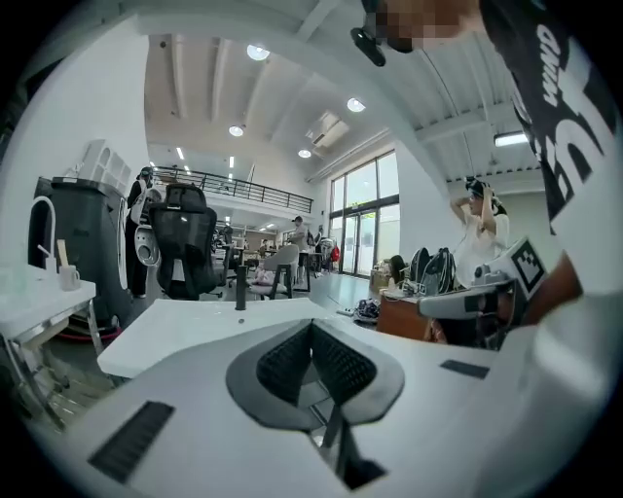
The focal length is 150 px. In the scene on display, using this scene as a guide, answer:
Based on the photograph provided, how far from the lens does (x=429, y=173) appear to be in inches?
80.06

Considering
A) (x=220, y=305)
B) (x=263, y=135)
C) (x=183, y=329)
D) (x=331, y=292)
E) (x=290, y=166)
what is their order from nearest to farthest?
(x=183, y=329) → (x=220, y=305) → (x=331, y=292) → (x=263, y=135) → (x=290, y=166)

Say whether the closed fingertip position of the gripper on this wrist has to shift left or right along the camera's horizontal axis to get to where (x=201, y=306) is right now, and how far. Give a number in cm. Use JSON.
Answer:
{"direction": "left", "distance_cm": 43.7}

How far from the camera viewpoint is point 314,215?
6717mm

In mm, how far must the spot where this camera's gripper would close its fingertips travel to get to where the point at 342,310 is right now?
1984

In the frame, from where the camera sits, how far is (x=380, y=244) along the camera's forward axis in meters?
4.412

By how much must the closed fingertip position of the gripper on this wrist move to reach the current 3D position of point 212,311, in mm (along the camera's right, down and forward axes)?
(-373, 183, 349)

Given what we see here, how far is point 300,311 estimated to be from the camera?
0.604 metres

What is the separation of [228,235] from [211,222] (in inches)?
74.31

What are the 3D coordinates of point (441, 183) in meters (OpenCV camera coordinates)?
(2.587, -1.291, 2.215)

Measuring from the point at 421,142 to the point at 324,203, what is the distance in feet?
16.236

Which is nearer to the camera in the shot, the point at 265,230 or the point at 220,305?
the point at 220,305

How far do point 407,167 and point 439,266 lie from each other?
3.818 meters

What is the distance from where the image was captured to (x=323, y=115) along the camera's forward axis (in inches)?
144.54

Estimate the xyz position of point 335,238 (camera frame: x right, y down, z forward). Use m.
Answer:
(1.006, -0.388, 6.109)

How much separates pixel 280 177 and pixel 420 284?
669.7 centimetres

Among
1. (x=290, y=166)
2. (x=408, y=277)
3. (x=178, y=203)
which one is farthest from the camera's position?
(x=290, y=166)

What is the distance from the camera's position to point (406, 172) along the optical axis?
3.333m

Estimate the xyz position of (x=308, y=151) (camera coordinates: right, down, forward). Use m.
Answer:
(-0.130, -3.811, 5.160)

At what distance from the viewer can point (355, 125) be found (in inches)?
156.81

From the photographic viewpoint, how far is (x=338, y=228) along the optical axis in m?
6.015

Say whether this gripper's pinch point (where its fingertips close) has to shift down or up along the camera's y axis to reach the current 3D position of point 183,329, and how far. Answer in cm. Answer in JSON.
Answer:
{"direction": "down", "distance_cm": 18.1}

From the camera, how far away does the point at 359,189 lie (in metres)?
5.231

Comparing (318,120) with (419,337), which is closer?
(419,337)

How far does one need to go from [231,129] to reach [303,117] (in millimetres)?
2496

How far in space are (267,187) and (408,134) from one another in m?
5.578

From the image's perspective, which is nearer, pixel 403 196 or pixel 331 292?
pixel 331 292
